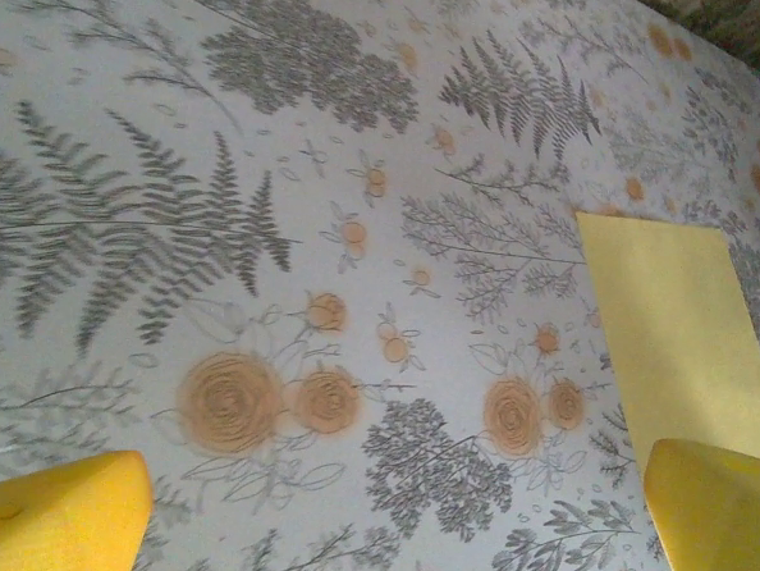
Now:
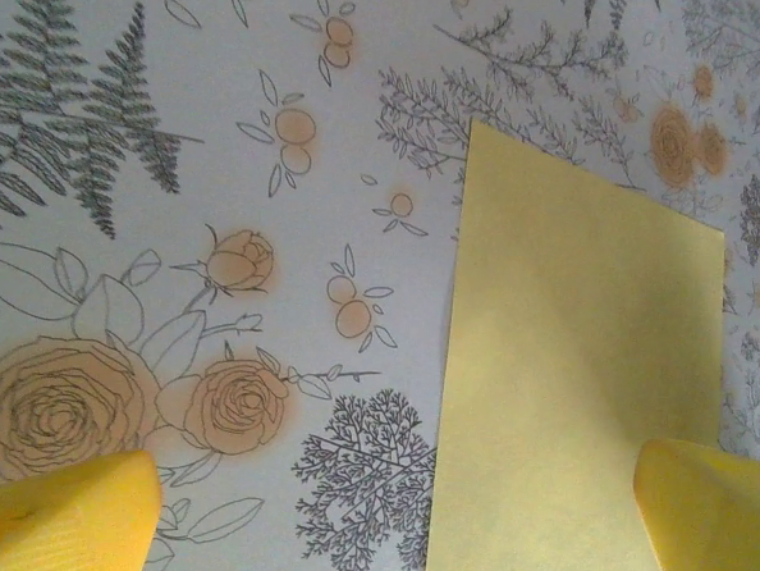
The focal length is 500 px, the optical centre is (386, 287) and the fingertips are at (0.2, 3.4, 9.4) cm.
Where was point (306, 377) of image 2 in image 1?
[367, 386]
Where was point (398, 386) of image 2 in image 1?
[428, 396]
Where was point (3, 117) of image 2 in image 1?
[202, 233]
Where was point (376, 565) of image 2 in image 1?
[422, 524]
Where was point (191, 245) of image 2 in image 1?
[297, 301]
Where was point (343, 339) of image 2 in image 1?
[389, 363]
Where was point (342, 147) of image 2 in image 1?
[381, 243]
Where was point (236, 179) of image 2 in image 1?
[321, 264]
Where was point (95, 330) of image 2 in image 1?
[247, 350]
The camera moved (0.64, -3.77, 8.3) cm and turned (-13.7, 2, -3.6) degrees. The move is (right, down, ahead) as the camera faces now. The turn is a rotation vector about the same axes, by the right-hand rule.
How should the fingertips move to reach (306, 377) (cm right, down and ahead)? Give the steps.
Match in image 1: (367, 386)
Lens distortion: small
Without the rotation = (367, 386) rotated by (13.7, -2, 3.6) degrees = (348, 263)
Shift in y = 263 − 377 = -114 px
Pixels from centre = 263 − 287 = -24 px
Depth = (focal length × move down − pixels from centre × move ahead) / shift = (500 × (-3.77) − (-24) × 8.3) / (-114) = (-1885 − (-199.2)) / (-114) = -1685.8 / (-114) = 14.8 cm
Right of the camera = (x − centre x) × depth / focal length = (306 − 386) × 14.8 / 500 = -2.4 cm
Down from the camera = (y − centre y) × depth / focal length = (377 − 287) × 14.8 / 500 = 2.7 cm
Offset = (right, down, depth) − fingertips = (-2.4, 2.7, 14.8) − (0.2, 3.4, 9.4) = (-2.6, -0.7, 5.4) cm
Between the fingers? no
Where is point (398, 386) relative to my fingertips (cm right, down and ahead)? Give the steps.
Match in image 1: (428, 396)
Lens distortion: small
Without the rotation = (428, 396) rotated by (13.7, -2, 3.6) degrees = (407, 277)
Shift in y = 277 − 386 = -109 px
Pixels from centre = 277 − 287 = -10 px
Depth = (focal length × move down − pixels from centre × move ahead) / shift = (500 × (-3.77) − (-10) × 8.3) / (-109) = (-1885 − (-83)) / (-109) = -1802 / (-109) = 16.5 cm
Right of the camera = (x − centre x) × depth / focal length = (398 − 386) × 16.5 / 500 = 0.4 cm
Down from the camera = (y − centre y) × depth / focal length = (386 − 287) × 16.5 / 500 = 3.3 cm
Offset = (right, down, depth) − fingertips = (0.4, 3.3, 16.5) − (0.2, 3.4, 9.4) = (0.2, -0.1, 7.1) cm
Between the fingers? no
